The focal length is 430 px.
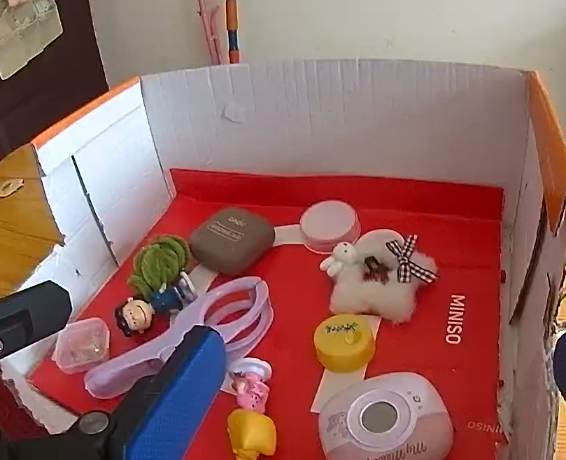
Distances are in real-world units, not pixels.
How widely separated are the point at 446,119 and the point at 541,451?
0.635ft

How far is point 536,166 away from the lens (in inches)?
7.19

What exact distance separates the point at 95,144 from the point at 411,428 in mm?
256

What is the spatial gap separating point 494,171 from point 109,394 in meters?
0.26

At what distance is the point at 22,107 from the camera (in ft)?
4.17

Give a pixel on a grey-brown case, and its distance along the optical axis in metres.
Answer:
[231, 239], 0.274 metres

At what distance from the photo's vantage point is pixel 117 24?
145.1 centimetres

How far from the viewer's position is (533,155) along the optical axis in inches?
7.67

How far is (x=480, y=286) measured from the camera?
22.4 cm

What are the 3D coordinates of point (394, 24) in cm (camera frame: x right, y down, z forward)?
(29.8, -59.5, 111.9)

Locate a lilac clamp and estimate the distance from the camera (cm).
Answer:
[223,319], 22.6 cm

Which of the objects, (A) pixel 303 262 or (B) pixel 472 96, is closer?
(B) pixel 472 96

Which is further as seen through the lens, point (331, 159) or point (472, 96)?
point (331, 159)

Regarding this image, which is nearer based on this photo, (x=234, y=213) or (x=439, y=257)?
(x=439, y=257)

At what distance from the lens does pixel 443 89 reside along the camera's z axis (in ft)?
0.75

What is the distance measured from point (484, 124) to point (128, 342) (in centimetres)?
24.8

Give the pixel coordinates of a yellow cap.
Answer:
(345, 342)

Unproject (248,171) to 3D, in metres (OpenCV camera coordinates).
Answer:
(-0.026, -0.042, 0.320)

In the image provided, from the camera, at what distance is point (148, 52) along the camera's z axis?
58.12 inches

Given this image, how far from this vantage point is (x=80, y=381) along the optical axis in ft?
0.71

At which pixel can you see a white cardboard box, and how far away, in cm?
(321, 109), 27.2 cm

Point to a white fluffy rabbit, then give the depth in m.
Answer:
[380, 274], 0.233 m

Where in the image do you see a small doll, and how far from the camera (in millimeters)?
[139, 312], 236 millimeters
